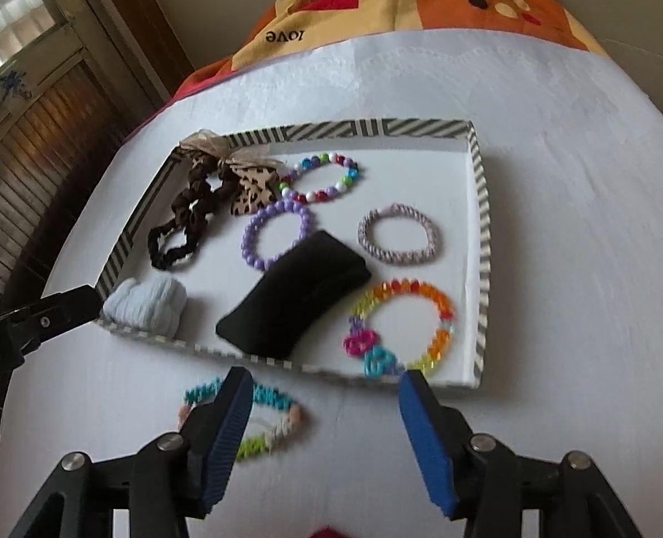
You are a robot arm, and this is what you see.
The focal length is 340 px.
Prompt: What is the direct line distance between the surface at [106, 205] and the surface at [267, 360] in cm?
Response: ~39.9 cm

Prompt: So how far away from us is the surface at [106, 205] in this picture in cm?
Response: ~41.9 cm

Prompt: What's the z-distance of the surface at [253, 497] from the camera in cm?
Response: ~17.9 cm

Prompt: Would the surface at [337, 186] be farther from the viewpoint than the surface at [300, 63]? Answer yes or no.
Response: No

